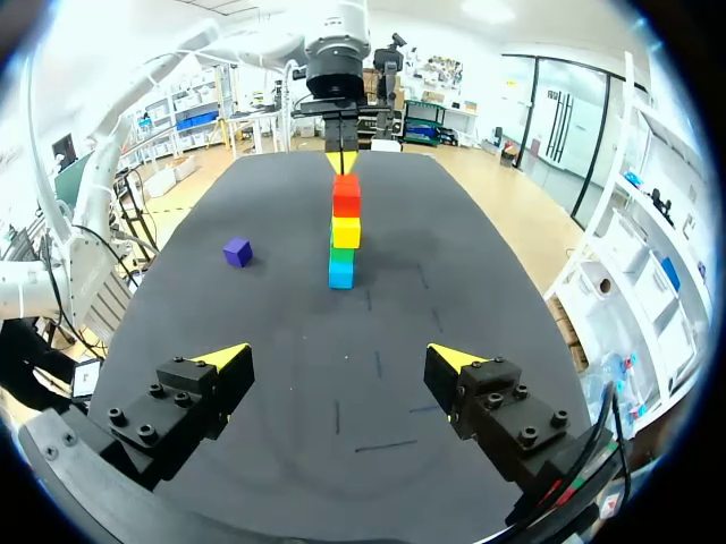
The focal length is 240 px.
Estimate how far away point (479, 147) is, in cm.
410.1
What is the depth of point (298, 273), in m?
0.332
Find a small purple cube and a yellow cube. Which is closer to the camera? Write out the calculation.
Small purple cube: pixel (238, 252), depth ≈ 31.9 cm
Yellow cube: pixel (346, 227), depth ≈ 26.4 cm
Comparison: 26.4 < 31.9
Closer to the camera: yellow cube
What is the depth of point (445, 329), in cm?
27.0
